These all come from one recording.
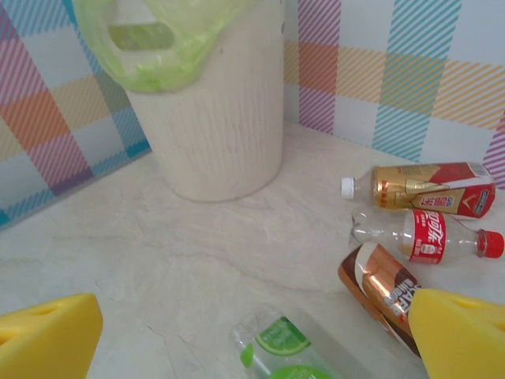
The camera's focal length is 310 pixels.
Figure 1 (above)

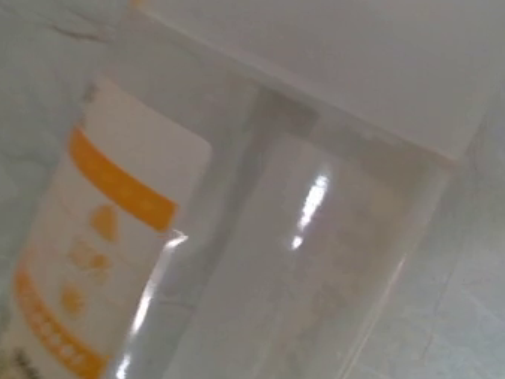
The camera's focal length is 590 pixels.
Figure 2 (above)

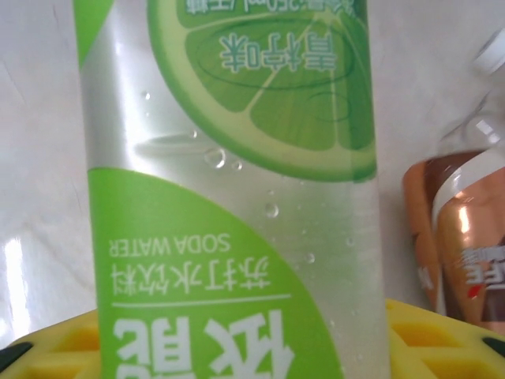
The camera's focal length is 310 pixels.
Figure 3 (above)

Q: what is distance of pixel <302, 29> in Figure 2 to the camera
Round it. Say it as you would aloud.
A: Twelve centimetres
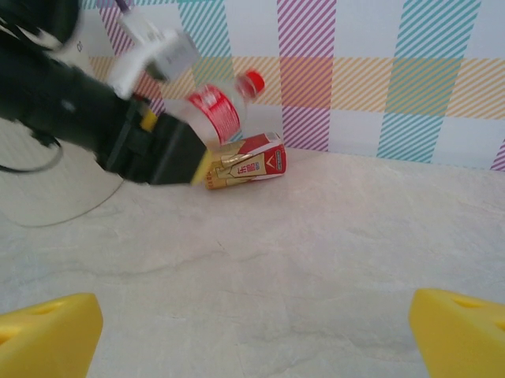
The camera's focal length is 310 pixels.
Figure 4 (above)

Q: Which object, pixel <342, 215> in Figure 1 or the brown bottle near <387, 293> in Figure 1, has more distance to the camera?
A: Pixel <342, 215> in Figure 1
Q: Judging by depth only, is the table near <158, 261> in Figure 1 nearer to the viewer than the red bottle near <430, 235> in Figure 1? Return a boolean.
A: False
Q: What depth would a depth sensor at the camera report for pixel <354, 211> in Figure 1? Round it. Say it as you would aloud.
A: Thirty-eight centimetres
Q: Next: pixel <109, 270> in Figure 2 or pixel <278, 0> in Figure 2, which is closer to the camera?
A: Pixel <109, 270> in Figure 2
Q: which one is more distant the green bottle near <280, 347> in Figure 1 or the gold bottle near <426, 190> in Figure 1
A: The gold bottle
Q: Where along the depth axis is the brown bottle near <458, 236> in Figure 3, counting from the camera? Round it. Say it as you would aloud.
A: Sixteen centimetres
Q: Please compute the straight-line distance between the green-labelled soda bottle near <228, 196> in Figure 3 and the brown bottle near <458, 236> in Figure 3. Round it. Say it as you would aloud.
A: Seventeen centimetres
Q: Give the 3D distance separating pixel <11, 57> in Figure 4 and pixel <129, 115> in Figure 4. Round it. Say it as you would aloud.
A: Eight centimetres
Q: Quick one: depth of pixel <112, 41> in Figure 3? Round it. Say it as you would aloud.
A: Five centimetres
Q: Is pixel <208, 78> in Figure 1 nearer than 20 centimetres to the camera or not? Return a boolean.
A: False
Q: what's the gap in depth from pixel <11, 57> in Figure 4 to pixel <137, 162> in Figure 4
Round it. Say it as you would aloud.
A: Five centimetres
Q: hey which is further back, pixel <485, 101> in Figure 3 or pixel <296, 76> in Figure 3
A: Pixel <485, 101> in Figure 3
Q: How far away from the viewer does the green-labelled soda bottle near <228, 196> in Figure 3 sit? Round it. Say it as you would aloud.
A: Five centimetres
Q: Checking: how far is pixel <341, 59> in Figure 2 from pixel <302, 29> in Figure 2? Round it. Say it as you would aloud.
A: One centimetre
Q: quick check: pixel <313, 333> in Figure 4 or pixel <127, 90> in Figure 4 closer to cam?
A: Pixel <127, 90> in Figure 4
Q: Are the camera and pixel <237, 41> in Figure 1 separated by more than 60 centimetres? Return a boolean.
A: False
